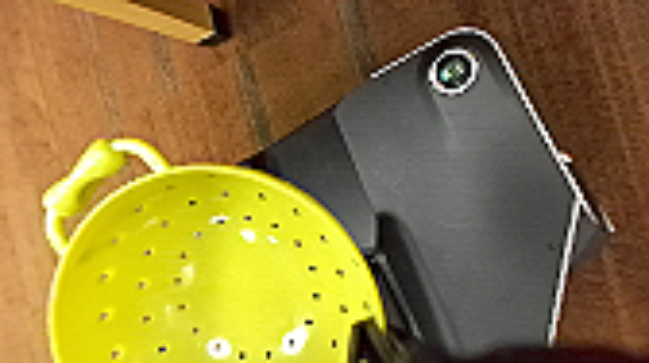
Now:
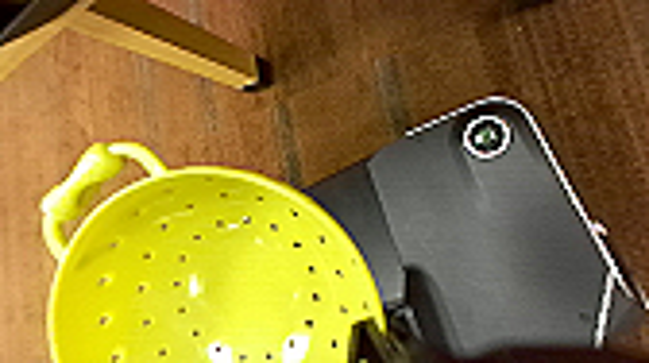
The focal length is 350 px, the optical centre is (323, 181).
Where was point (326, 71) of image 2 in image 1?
[287, 17]
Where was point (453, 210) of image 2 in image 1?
[423, 152]
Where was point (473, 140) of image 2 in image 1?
[439, 77]
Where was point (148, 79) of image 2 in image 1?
[97, 40]
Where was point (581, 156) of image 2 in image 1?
[549, 87]
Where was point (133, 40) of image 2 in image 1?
out of view
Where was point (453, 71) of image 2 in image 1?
[420, 7]
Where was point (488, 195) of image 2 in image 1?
[457, 133]
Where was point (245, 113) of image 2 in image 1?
[206, 71]
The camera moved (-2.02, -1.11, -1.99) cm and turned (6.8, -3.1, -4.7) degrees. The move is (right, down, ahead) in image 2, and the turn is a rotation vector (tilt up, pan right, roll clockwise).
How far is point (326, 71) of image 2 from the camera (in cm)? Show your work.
In image 1: (287, 17)
Lens distortion: small
With the camera's turn undone = (287, 17) rotated by (-6.8, 3.1, 4.7) degrees = (318, 64)
Shift in x = 318 - 326 = -8 px, too small to triangulate
Depth by eye ≈ 89.7 cm
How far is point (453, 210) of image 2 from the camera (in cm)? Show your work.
In image 1: (423, 152)
Lens distortion: small
With the camera's turn undone = (423, 152) rotated by (-6.8, 3.1, 4.7) degrees = (444, 203)
Shift in x = 444 - 453 = -9 px, too small to triangulate
Depth by eye ≈ 46.4 cm
